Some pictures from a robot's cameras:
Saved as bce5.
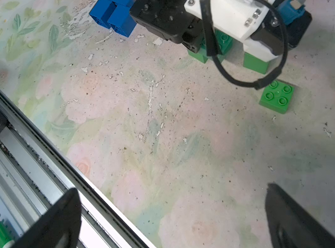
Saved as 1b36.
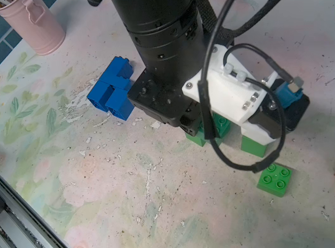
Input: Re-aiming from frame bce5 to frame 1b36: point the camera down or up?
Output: up
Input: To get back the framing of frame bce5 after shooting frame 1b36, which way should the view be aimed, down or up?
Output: down
